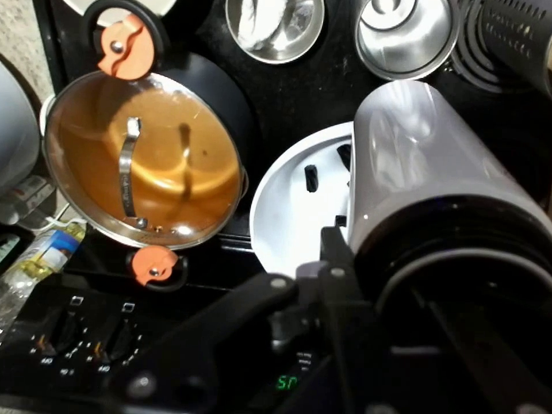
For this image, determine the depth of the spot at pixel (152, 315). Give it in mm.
Close to 590 millimetres.
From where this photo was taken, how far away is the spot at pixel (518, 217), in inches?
I'd estimate 5.1 inches.
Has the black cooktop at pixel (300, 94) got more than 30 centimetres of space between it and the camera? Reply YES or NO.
YES.
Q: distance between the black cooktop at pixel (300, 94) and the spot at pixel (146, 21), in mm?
It comes to 234 millimetres.
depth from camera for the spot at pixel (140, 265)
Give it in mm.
Estimated at 536 millimetres.
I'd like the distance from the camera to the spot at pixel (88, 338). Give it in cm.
Its depth is about 55.0 centimetres.
